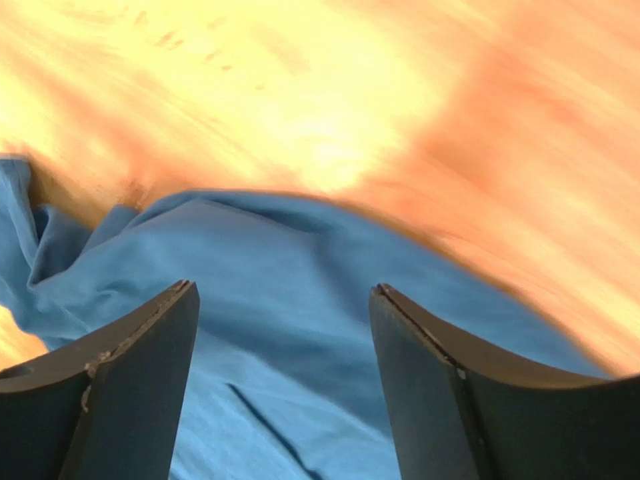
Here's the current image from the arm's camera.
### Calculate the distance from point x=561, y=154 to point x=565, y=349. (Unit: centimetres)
8.7

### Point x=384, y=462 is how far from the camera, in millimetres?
255

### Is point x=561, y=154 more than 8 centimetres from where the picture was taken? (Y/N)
Y

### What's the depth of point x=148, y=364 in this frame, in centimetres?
9.5

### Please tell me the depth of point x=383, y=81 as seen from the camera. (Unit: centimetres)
18.4

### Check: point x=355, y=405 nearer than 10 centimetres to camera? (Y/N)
N

